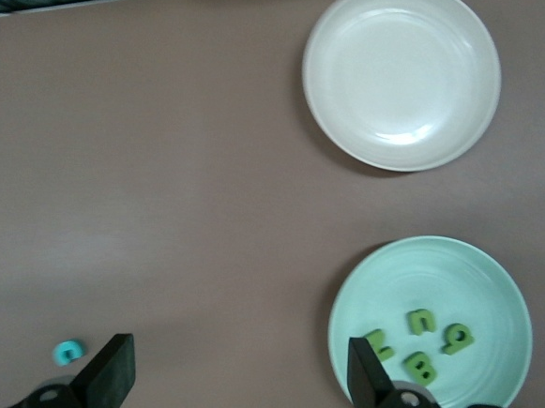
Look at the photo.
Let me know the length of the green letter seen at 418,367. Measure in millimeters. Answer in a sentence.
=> The real-world length of the green letter seen at 418,367 comes to approximately 33 millimetres.
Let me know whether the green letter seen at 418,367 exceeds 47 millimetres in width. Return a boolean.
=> false
